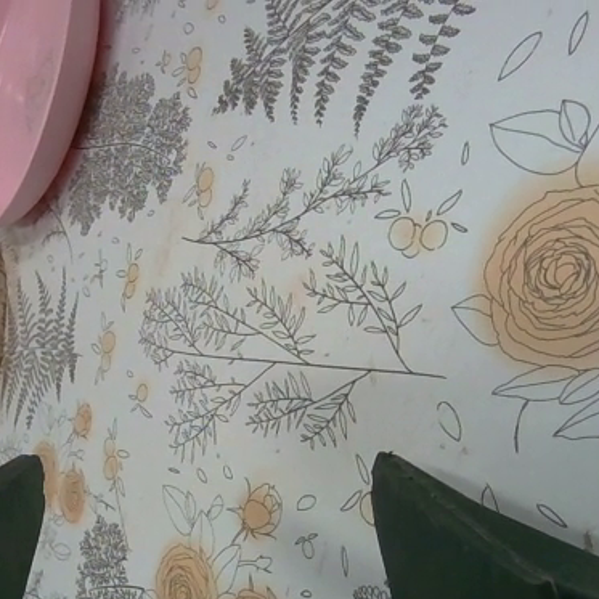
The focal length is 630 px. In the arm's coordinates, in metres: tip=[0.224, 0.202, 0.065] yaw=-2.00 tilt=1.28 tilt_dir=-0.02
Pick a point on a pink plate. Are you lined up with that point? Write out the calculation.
Pink plate: pixel (36, 44)
Going straight down, the gripper lands at: (356, 478)
Error right in the picture ≈ -0.246 m
Error up in the picture ≈ 0.303 m
Picture right, in the arm's axes = (cos(yaw), sin(yaw)) = (cos(-2.00), sin(-2.00)) = (-0.416, -0.909)
Picture up, in the arm's axes = (-sin(yaw), cos(yaw)) = (0.909, -0.416)
Move = error right × picture right + error up × picture up = -0.246 × (-0.416, -0.909) + 0.303 × (0.909, -0.416) = (0.378, 0.098) m
Target = tip + move = (0.224, 0.202) + (0.378, 0.098) = (0.602, 0.300) m
Distance to move = √(0.378² + 0.098²) = 0.390 m
Lined up (within 0.02 m)? 0.390 ≥ 0.02, so no
